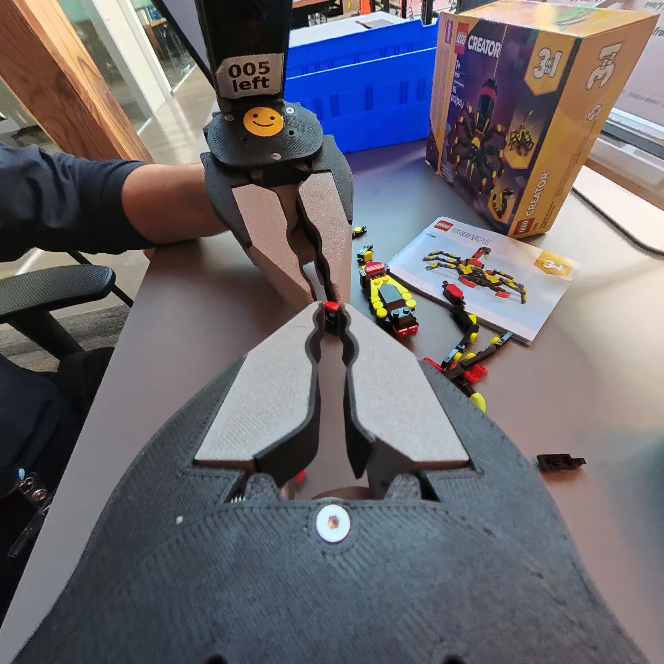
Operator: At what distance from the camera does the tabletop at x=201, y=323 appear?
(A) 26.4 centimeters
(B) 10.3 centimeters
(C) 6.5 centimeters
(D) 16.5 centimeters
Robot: (A)
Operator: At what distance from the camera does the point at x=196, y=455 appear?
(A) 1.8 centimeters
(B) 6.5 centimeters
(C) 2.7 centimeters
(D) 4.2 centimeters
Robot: (B)
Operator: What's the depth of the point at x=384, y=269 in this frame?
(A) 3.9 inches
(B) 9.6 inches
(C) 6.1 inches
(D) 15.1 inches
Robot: (B)
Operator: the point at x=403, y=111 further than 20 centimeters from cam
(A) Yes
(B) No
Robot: (A)
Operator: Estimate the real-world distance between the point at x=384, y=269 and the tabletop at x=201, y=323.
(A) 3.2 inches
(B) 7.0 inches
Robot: (B)
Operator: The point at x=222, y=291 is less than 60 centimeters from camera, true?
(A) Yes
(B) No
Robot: (A)
